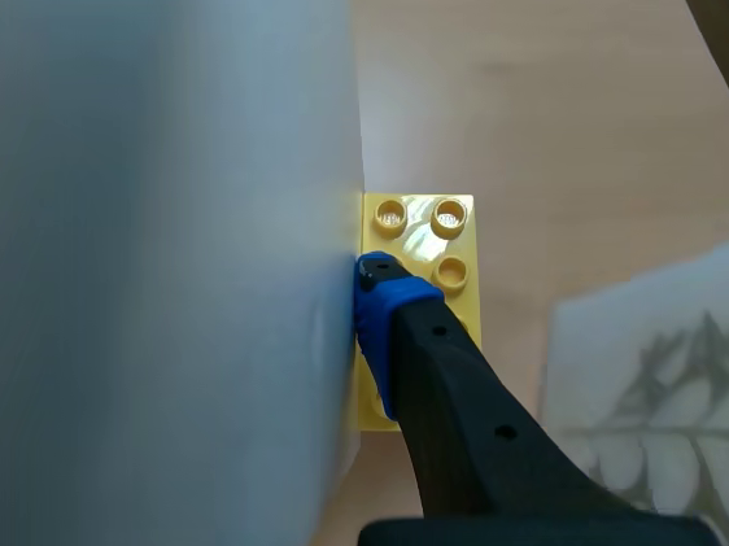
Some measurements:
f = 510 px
[request] Give me the depth of the table at 550,79. Use cm. Roughly is fine. Format: JSON
[reply] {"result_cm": 24}
[request] What's the length of the vector from the table at 550,79 to the spot at pixel 341,516, in cm? Roughly is fine. Format: JSON
[reply] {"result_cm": 21}
[request] What is the depth value of the spot at pixel 712,245, in cm? Roughly is fine. Format: JSON
[reply] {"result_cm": 22}
[request] For this image, determine the depth of the spot at pixel 549,206. Use cm. Roughly is fine. Format: JSON
[reply] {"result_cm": 21}
[request] Estimate depth: the spot at pixel 362,136. Use cm. Roughly is fine. Format: JSON
[reply] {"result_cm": 21}
[request] Relative to the camera, is the spot at pixel 609,328 farther off than the spot at pixel 518,69? Format: JSON
[reply] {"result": false}
[request] Kindly provide the distance between the spot at pixel 609,328 and the spot at pixel 362,136. Use cm. Roughly is fine. Format: JSON
[reply] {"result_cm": 13}
[request] I'd like the distance from the camera to the spot at pixel 341,516. Use cm. Roughly is fine. Format: JSON
[reply] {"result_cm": 17}
